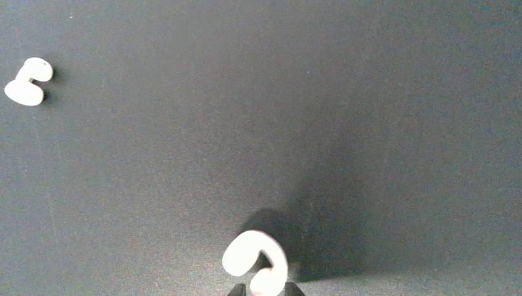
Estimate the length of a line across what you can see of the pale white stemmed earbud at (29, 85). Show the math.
Actual size ≈ 2.8 cm
Opposite edges: (17, 102), (48, 63)
Apparent size = √((48 - 17)² + (102 - 63)²) = 50 px
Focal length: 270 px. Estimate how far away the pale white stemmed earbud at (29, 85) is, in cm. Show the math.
Distance from the camera = focal length × actual size / apparent size = 270 × 2.8 / 50 = 15.1 cm
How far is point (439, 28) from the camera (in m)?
0.107
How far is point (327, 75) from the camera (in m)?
0.117
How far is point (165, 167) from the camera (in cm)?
13.4
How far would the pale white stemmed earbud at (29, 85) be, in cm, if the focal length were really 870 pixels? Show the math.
Distance from the camera = focal length × actual size / apparent size = 870 × 2.8 / 50 = 48.7 cm
